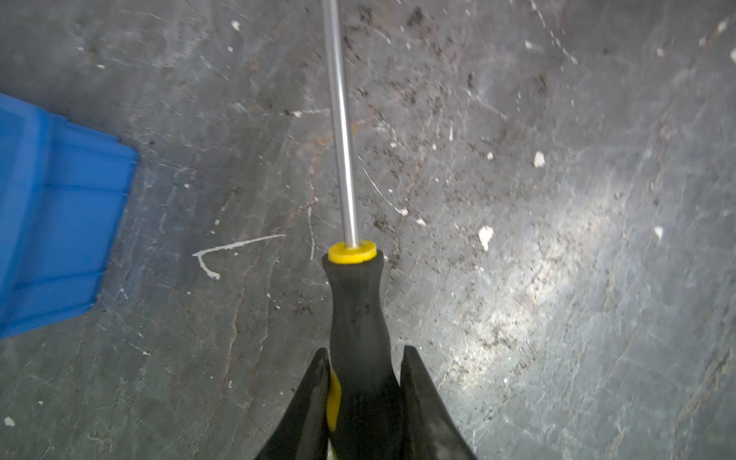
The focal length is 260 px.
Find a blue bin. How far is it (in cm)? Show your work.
Pixel: (67, 168)
Edge pixels: (68, 122), (68, 317)
Apparent span = 317 - 122 = 195 px
True span ~ 12.2 cm
Distance = focal length * true span / apparent span = 260 * 12.2 / 195 = 16.3 cm
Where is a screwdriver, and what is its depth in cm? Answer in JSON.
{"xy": [364, 413], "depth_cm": 6.7}
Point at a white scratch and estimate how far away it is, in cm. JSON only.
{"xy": [197, 254], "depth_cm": 17.9}
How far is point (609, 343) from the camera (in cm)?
14.2
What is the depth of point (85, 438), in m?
0.190
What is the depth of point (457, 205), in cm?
15.5
